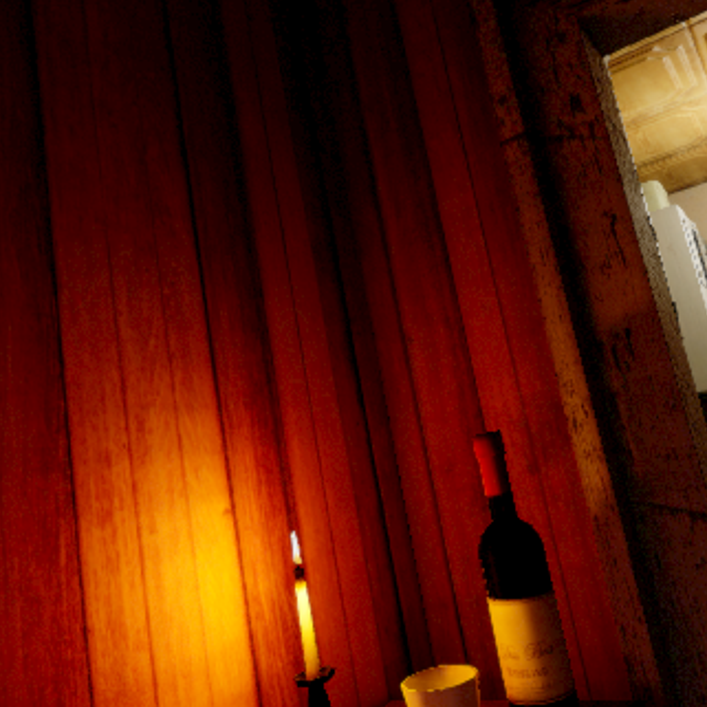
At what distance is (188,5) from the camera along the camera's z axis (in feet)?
4.82

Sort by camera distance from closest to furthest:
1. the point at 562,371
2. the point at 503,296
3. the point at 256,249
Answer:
1. the point at 562,371
2. the point at 256,249
3. the point at 503,296

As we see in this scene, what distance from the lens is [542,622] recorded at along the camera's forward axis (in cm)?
112

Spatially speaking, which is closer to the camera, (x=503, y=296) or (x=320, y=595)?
(x=320, y=595)

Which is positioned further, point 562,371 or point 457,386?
point 457,386

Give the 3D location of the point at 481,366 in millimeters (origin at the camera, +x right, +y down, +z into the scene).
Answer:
(295, 27, 1600)

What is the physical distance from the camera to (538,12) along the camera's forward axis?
1.48m

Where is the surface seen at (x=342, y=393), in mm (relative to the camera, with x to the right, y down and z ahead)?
(-21, 85, 1599)

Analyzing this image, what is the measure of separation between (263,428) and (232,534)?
0.21 m

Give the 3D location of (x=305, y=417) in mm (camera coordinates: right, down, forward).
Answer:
(-95, 127, 1469)

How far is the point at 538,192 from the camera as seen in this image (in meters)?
1.41

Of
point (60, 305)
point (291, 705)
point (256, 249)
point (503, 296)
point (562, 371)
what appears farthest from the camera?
point (503, 296)

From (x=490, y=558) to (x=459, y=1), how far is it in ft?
4.26

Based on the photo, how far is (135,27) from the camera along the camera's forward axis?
132 centimetres

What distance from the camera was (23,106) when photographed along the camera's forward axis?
3.56 feet

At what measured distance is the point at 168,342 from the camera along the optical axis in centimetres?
122

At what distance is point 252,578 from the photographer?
49.2 inches

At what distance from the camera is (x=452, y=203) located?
165 centimetres

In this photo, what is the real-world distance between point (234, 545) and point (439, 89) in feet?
3.77

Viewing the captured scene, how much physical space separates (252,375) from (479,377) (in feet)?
1.76

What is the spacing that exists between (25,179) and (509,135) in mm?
928

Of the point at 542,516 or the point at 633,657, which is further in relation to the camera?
the point at 542,516

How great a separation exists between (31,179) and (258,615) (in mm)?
793
